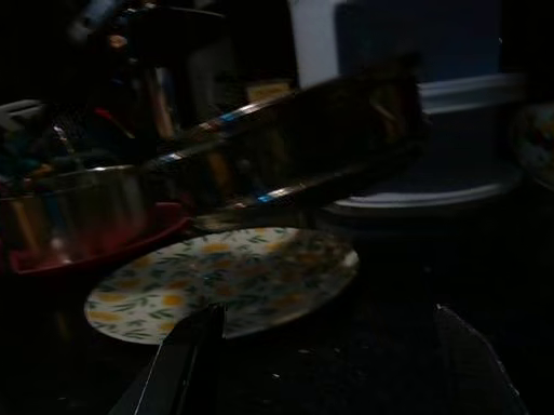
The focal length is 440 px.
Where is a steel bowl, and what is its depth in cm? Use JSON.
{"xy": [312, 146], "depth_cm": 19.8}
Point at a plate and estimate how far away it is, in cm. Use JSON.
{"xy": [271, 275], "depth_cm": 31.3}
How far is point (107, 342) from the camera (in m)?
0.262
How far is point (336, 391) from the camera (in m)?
0.189
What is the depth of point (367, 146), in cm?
20.1
